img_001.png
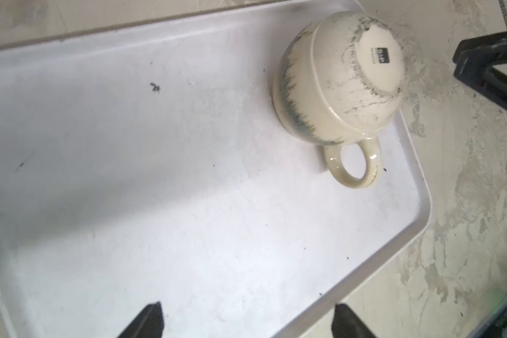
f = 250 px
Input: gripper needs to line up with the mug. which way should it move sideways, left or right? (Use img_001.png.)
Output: Right
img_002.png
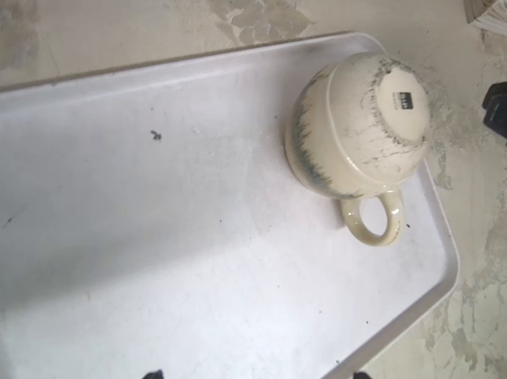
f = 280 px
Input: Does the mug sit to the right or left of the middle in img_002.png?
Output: Right
